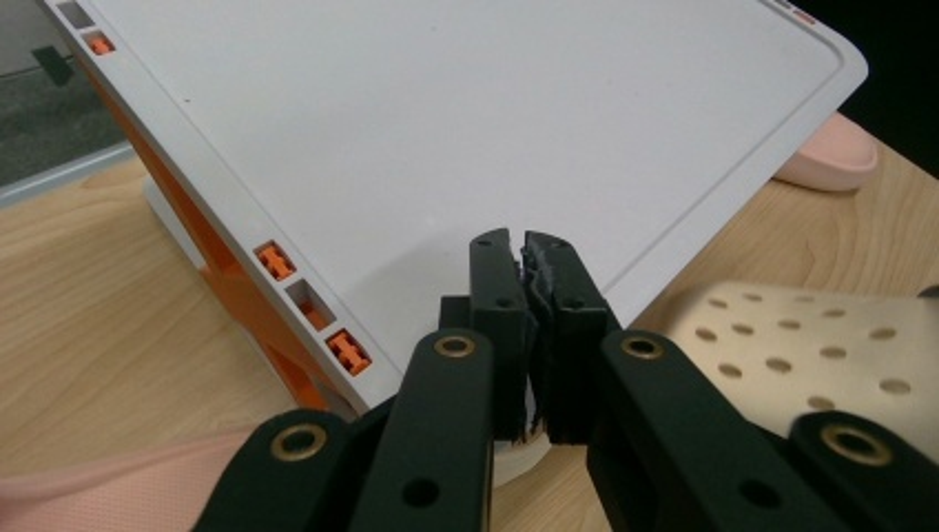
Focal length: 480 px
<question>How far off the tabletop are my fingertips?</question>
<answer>17.3 cm.</answer>
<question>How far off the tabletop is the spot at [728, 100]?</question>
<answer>17.0 cm.</answer>
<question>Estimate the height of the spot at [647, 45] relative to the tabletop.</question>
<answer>17.0 cm.</answer>
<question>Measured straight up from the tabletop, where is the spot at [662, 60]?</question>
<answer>17.0 cm.</answer>
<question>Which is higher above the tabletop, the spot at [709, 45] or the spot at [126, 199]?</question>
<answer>The spot at [709, 45].</answer>
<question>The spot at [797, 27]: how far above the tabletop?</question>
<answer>17.1 cm.</answer>
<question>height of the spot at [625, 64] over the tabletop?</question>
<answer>16.9 cm.</answer>
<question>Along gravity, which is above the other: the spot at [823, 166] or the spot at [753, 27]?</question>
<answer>The spot at [753, 27].</answer>
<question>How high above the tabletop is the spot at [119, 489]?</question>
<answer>0.0 cm.</answer>
